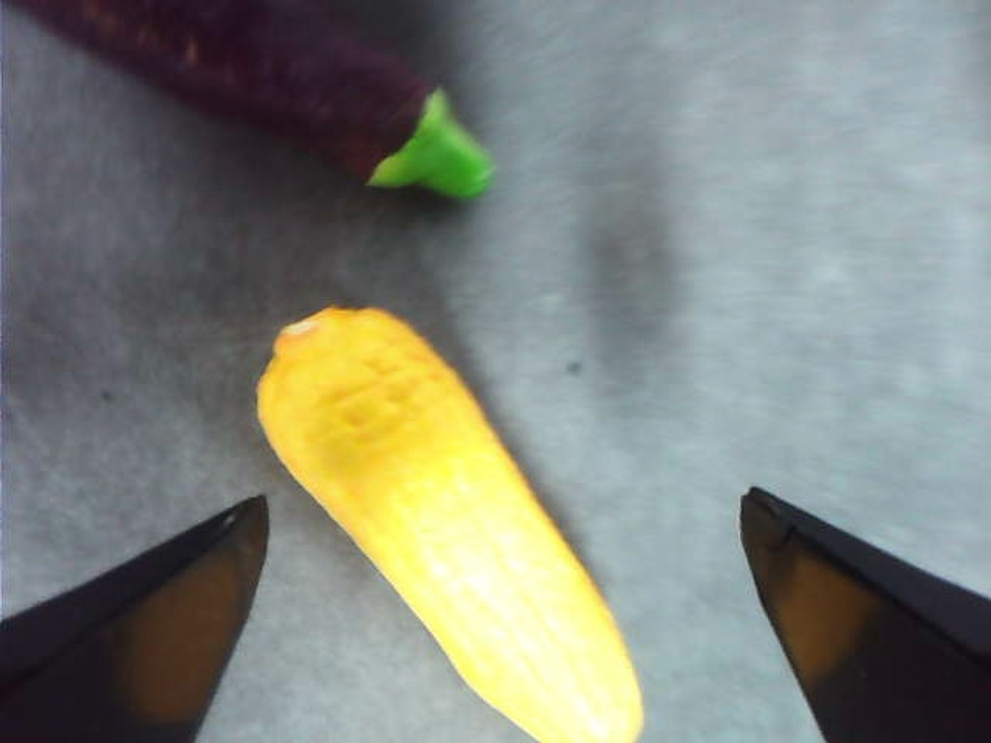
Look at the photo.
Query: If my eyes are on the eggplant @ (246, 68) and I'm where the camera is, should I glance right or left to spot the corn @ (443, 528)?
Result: Right
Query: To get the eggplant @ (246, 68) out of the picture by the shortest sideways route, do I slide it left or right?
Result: Left
